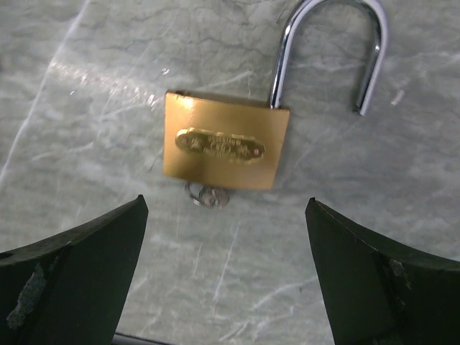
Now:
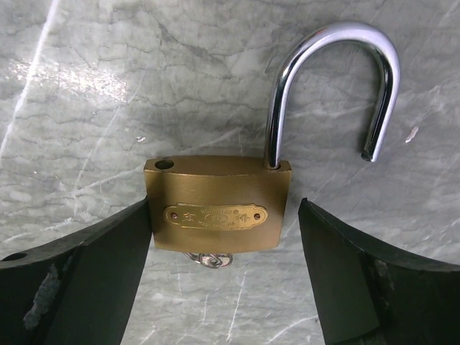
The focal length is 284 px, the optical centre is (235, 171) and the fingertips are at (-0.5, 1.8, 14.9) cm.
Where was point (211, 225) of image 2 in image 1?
[215, 154]
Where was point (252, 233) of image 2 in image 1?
[250, 170]
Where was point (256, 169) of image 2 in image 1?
[260, 106]
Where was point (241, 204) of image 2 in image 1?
[243, 136]
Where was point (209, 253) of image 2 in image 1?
[209, 188]
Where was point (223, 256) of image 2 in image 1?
[222, 196]
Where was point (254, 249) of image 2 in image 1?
[250, 188]
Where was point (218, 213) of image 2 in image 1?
[223, 142]
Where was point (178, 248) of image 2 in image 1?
[183, 175]
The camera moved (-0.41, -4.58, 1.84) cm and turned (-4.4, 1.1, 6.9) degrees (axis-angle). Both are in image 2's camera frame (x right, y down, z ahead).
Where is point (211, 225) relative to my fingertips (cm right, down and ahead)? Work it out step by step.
Same point in image 1: (215, 154)
Lens distortion: small
Without the rotation = (215, 154) rotated by (4.4, -1.1, -6.9) degrees = (206, 135)
Disparity in y = 135 - 225 = -90 px
Pixels from centre = 135 - 171 = -36 px
Depth = (focal length · move down - pixels from centre · move ahead) / disparity = (284 · (-4.58) - (-36) · 1.84) / (-90) = (-1300.72 - (-66.24)) / (-90) = -1234.48 / (-90) = 13.7 cm
Right of the camera = (x - centre x) · depth / focal length = (211 - 235) · 13.7 / 284 = -1.2 cm
Down from the camera = (y - centre y) · depth / focal length = (225 - 171) · 13.7 / 284 = 2.6 cm
From the fingertips = (right, down, depth) - fingertips = (-1.2, 2.6, 13.7) - (-0.5, 1.8, 14.9) = (-0.7, 0.8, -1.2) cm
Is that point where the fingertips would close? yes
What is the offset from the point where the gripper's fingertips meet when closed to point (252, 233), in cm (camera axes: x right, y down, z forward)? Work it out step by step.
Same point in image 1: (250, 170)
Lens distortion: small
Without the rotation = (250, 170) rotated by (4.4, -1.1, -6.9) degrees = (243, 147)
Disparity in y = 147 - 233 = -86 px
Pixels from centre = 147 - 171 = -24 px
Depth = (focal length · move down - pixels from centre · move ahead) / disparity = (284 · (-4.58) - (-24) · 1.84) / (-86) = (-1300.72 - (-44.16)) / (-86) = -1256.56 / (-86) = 14.6 cm
Right of the camera = (x - centre x) · depth / focal length = (252 - 235) · 14.6 / 284 = 0.9 cm
Down from the camera = (y - centre y) · depth / focal length = (233 - 171) · 14.6 / 284 = 3.2 cm
From the fingertips = (right, down, depth) - fingertips = (0.9, 3.2, 14.6) - (-0.5, 1.8, 14.9) = (1.4, 1.4, -0.3) cm
Is that point where the fingertips would close? yes
